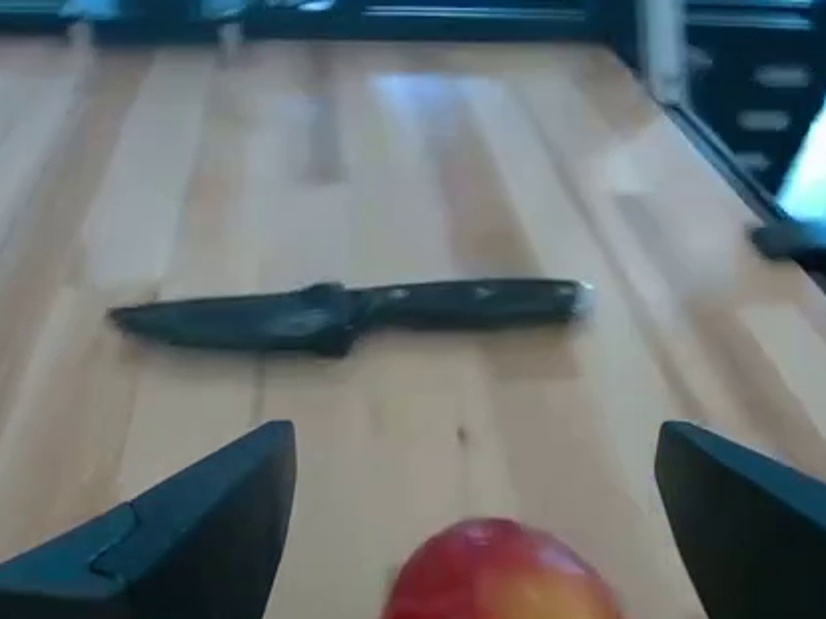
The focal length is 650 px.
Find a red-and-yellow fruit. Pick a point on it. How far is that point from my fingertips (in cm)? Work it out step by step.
Where the fingertips would meet: pixel (489, 451), depth ~ 11.0 cm
Red-and-yellow fruit: pixel (505, 610), depth ~ 13.8 cm
Forward = object depth - fingertip depth = 13.8 - 11.0 = 2.8 cm
Right of the fingertips ~ 0.6 cm
Down from the fingertips ~ 3.9 cm
Straight-line distance = sqrt(forward**2 + right**2 + down**2) = sqrt(2.8**2 + 0.6**2 + 3.9**2) = 4.8 cm
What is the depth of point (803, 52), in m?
0.564
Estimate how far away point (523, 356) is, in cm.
27.4
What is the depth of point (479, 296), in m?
0.279
